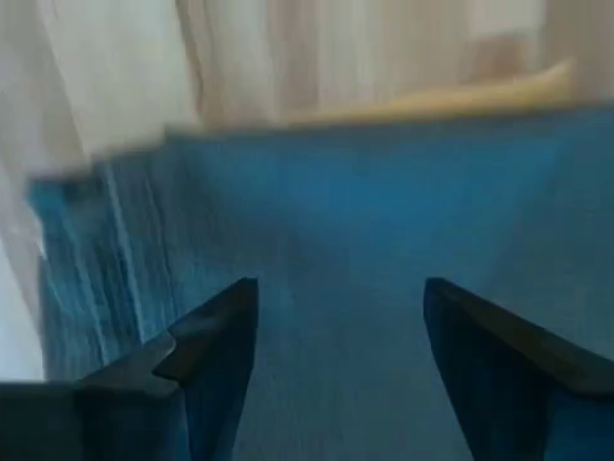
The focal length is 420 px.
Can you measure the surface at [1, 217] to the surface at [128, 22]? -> Approximately 10.2 cm
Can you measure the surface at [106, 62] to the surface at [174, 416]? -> Approximately 16.7 cm
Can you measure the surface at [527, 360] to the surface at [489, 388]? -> Approximately 1.5 cm
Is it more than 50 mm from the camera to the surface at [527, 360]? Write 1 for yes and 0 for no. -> 1
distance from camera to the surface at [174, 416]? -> Approximately 5.4 cm
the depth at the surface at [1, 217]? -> Approximately 18.4 cm
